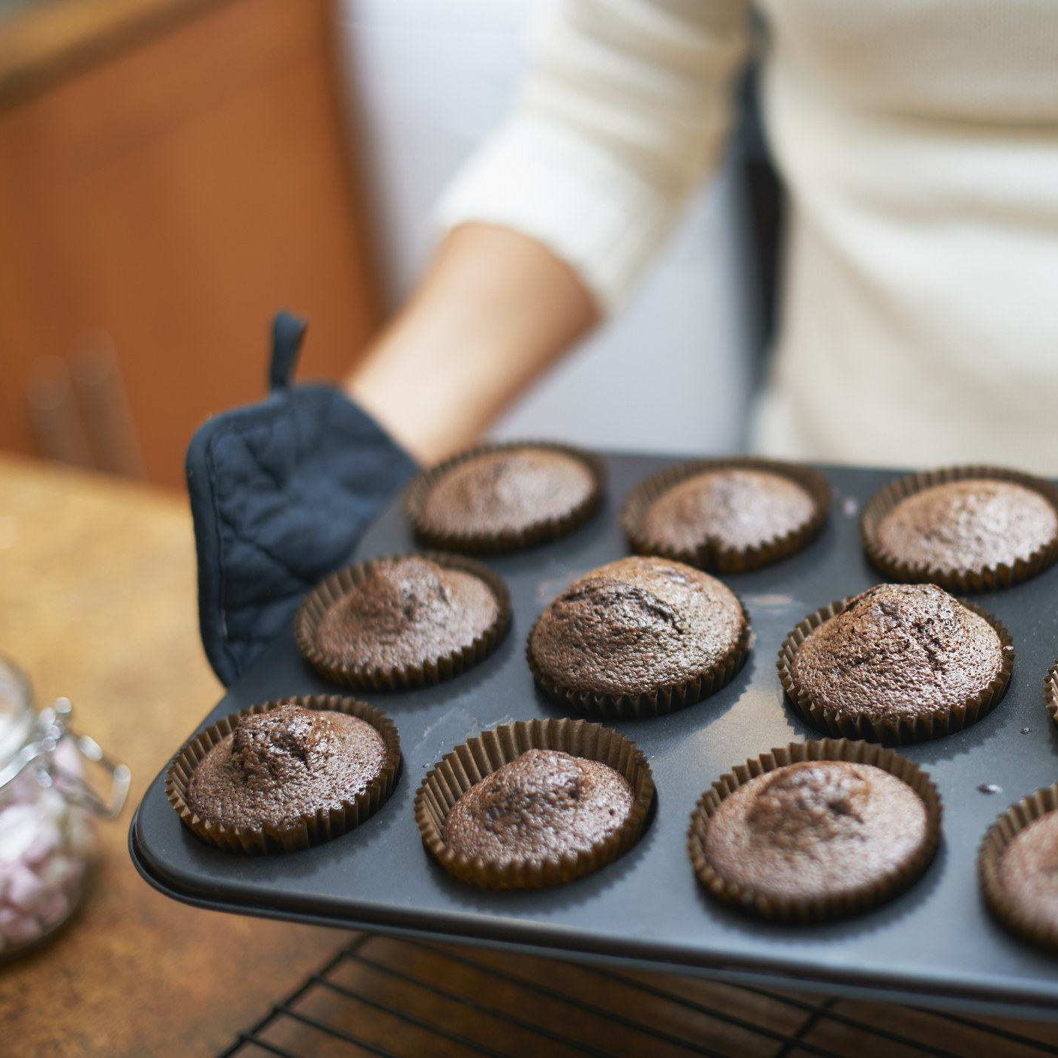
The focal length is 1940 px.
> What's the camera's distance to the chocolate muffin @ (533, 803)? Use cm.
56.6 centimeters
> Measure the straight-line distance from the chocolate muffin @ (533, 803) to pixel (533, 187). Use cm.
36.5 centimeters
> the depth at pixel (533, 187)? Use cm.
84.8 centimeters
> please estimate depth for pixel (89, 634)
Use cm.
82.5 centimeters
